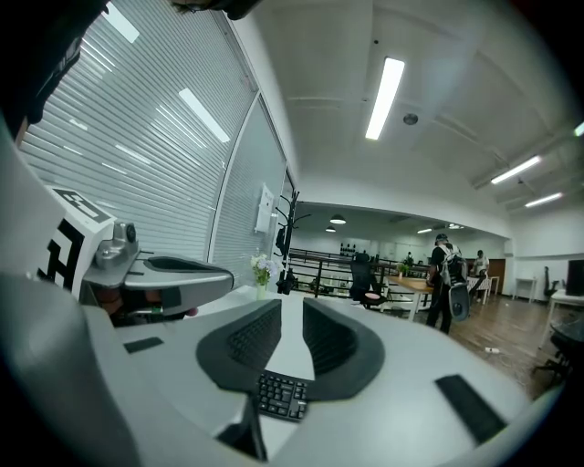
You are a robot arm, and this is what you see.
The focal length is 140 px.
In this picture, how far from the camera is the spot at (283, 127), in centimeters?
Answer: 150.8 cm.
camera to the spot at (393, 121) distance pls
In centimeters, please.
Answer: 175.7 cm.
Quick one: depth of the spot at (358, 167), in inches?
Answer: 107.5 in.
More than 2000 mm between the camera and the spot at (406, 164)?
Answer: Yep.
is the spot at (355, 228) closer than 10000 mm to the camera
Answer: Yep.
